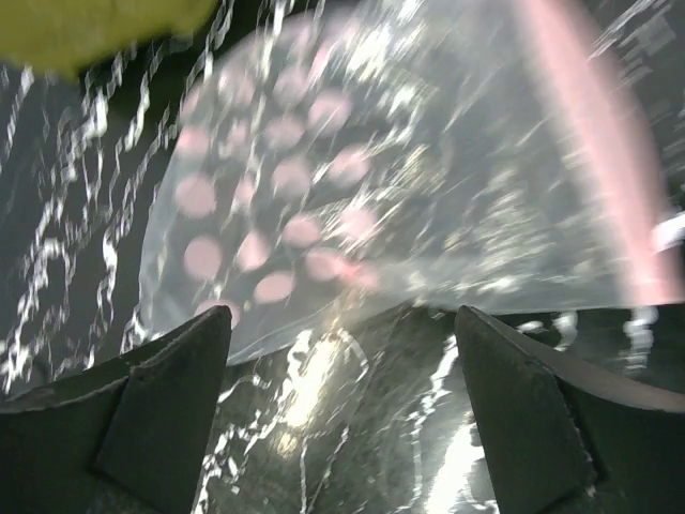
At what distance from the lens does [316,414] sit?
1.003ft

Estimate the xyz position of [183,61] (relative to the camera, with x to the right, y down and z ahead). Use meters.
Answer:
(-0.149, -0.183, 0.380)

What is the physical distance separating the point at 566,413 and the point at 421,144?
24.8cm

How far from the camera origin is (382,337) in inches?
11.58

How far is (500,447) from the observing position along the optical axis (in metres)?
0.109

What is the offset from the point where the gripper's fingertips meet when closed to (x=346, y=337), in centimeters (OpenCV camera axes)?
(0.1, 3.6, 15.4)

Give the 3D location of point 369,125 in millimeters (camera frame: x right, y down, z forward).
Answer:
(17, -101, 312)

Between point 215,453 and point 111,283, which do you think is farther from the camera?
point 111,283

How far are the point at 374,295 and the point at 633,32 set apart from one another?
0.233 meters

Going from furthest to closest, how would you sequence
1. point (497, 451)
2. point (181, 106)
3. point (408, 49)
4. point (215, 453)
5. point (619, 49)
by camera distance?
point (181, 106) → point (215, 453) → point (408, 49) → point (619, 49) → point (497, 451)

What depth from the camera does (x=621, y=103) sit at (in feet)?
0.841

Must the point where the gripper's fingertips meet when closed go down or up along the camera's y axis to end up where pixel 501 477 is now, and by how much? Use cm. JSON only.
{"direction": "down", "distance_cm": 3.7}

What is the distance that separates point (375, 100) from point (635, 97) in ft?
0.550

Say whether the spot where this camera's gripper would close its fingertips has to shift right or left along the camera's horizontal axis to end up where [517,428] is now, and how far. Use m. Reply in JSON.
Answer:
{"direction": "right", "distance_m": 0.042}

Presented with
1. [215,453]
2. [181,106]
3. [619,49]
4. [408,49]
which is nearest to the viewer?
[619,49]

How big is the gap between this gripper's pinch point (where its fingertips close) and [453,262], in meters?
0.153

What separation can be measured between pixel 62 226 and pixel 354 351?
327 millimetres

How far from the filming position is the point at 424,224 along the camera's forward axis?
0.291 meters

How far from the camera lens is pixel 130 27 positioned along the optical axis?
1.161ft

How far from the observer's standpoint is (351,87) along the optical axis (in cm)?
32.0

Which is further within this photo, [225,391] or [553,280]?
[225,391]

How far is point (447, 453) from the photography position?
0.893 ft

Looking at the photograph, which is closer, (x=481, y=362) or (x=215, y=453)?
(x=481, y=362)

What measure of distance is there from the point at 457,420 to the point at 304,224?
0.176 m

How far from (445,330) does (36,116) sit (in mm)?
475

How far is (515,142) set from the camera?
0.904 feet

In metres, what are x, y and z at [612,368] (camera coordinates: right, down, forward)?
(0.157, 0.063, 0.245)
